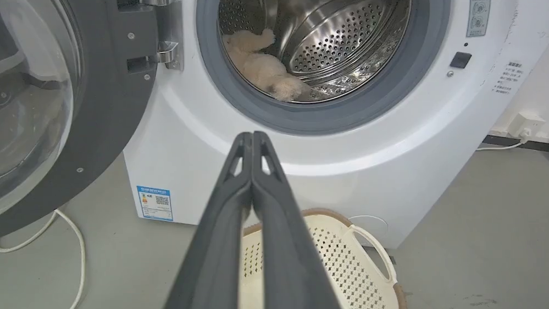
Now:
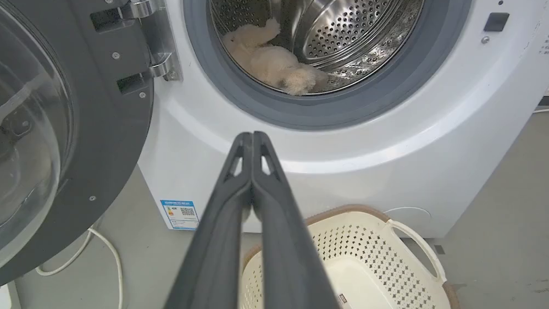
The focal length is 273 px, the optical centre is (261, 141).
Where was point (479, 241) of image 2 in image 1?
[427, 255]
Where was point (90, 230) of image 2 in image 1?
[57, 211]
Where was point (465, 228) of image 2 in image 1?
[416, 243]
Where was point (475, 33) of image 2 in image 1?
[442, 67]
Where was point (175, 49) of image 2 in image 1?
[181, 40]
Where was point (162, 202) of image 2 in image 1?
[138, 188]
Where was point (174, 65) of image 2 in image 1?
[178, 55]
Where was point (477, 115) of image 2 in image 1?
[436, 137]
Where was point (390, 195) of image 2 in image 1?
[356, 202]
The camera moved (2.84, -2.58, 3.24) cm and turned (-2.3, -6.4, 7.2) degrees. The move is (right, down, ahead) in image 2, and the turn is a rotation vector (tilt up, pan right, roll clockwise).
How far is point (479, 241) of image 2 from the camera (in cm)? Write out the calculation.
In image 1: (427, 255)
Lens distortion: too large to triangulate
Depth by eye ≈ 62.6 cm
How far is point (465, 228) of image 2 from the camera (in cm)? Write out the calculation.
In image 1: (416, 243)
Lens distortion: too large to triangulate
Depth by eye ≈ 65.2 cm
